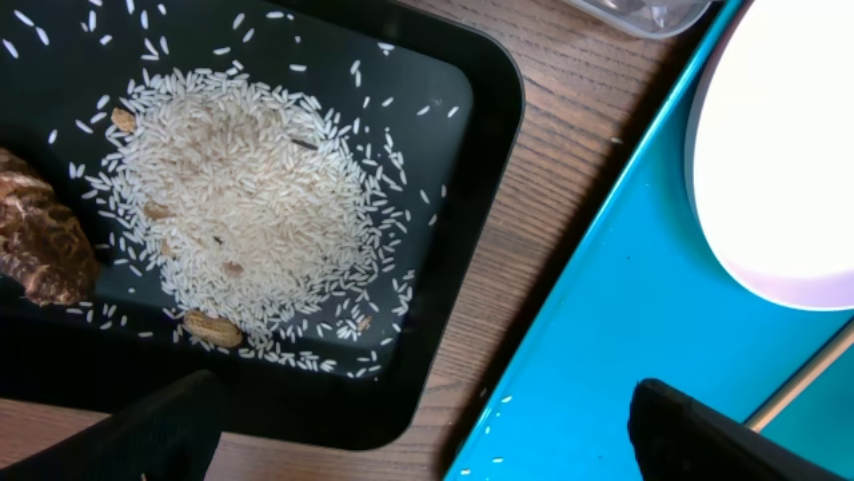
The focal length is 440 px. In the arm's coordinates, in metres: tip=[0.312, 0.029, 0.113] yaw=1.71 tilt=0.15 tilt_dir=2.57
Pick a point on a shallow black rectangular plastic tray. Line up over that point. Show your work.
Shallow black rectangular plastic tray: pixel (82, 366)
Spot straight below the gripper: (402, 231)
Offset right in the picture ~ -0.151 m
Offset up in the picture ~ -0.060 m
Picture right, in the arm's axes = (cos(yaw), sin(yaw)) = (cos(1.71), sin(1.71)) = (-0.139, 0.990)
Picture up, in the arm's axes = (-sin(yaw), cos(yaw)) = (-0.990, -0.139)
Move = offset right * picture right + offset up * picture up = -0.151 * (-0.139, 0.990) + (-0.060) * (-0.990, -0.139) = (0.080, -0.141) m
Goal = tip + move = (0.312, 0.029) + (0.080, -0.141) = (0.392, -0.112) m
Length of the move = sqrt(0.080**2 + (-0.141)**2) = 0.162 m
Lined up before the move (within 0.02 m)? 0.162 >= 0.02, so no
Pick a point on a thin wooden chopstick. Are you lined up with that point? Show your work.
Thin wooden chopstick: pixel (810, 369)
Spot straight below the gripper: (402, 231)
Offset right in the picture ~ 0.248 m
Offset up in the picture ~ -0.096 m
Picture right, in the arm's axes = (cos(yaw), sin(yaw)) = (cos(1.71), sin(1.71)) = (-0.139, 0.990)
Picture up, in the arm's axes = (-sin(yaw), cos(yaw)) = (-0.990, -0.139)
Move = offset right * picture right + offset up * picture up = 0.248 * (-0.139, 0.990) + (-0.096) * (-0.990, -0.139) = (0.061, 0.259) m
Goal = tip + move = (0.312, 0.029) + (0.061, 0.259) = (0.373, 0.288) m
Length of the move = sqrt(0.061**2 + 0.259**2) = 0.266 m
Lined up (within 0.02 m)? 0.266 >= 0.02, so no
